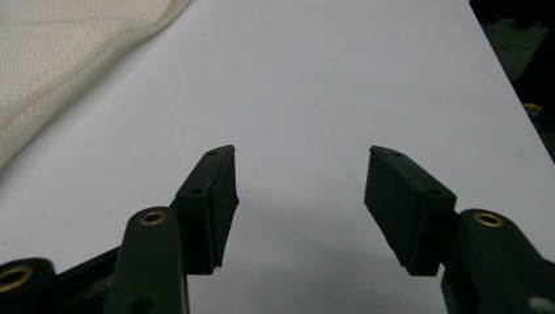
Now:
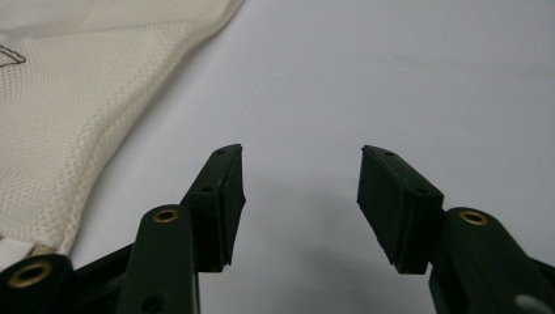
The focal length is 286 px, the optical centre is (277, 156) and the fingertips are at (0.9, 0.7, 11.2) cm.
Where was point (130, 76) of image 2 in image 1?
[49, 65]
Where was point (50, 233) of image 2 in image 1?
out of view
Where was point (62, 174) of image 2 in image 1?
out of view
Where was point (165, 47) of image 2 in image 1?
[93, 40]
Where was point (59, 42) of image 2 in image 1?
out of view
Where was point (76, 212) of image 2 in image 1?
out of view
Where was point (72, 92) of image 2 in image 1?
out of view
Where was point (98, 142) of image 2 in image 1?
[4, 129]
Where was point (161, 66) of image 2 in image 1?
[87, 57]
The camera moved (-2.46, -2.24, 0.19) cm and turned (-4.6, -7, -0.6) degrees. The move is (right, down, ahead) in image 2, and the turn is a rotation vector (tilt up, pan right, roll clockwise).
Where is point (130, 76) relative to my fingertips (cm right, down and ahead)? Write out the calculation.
In image 1: (49, 65)
Lens distortion: small
Without the rotation = (49, 65) rotated by (4.6, 7, 0.6) degrees = (97, 46)
Shift in x = 97 − 130 = -33 px
Pixels from centre = 97 − 277 = -180 px
Depth = (focal length × move right − pixels from centre × move ahead) ÷ shift = (286 × (-2.46) − (-180) × 0.19) ÷ (-33) = (-703.56 − (-34.2)) ÷ (-33) = -669.36 ÷ (-33) = 20.3 cm
Right of the camera = (x − centre x) × depth ÷ focal length = (130 − 277) × 20.3 ÷ 286 = -10.4 cm
Down from the camera = (y − centre y) × depth ÷ focal length = (76 − 156) × 20.3 ÷ 286 = -5.7 cm
From the fingertips = (right, down, depth) − fingertips = (-10.4, -5.7, 20.3) − (0.9, 0.7, 11.2) = (-11.3, -6.4, 9.1) cm
If I closed now, would that point be between the fingertips? no
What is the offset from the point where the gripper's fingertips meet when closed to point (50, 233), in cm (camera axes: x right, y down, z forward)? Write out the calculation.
In image 1: out of view, so can't triangulate
Depth by eye ≈ 14.7 cm
Right of the camera = (x − centre x) × depth ÷ focal length = (50 − 277) × 14.7 ÷ 286 = -11.7 cm
Down from the camera = (y − centre y) × depth ÷ focal length = (233 − 156) × 14.7 ÷ 286 = 4.0 cm
From the fingertips = (right, down, depth) − fingertips = (-11.7, 4.0, 14.7) − (0.9, 0.7, 11.2) = (-12.6, 3.3, 3.5) cm
If I closed now, would that point be between the fingertips? no
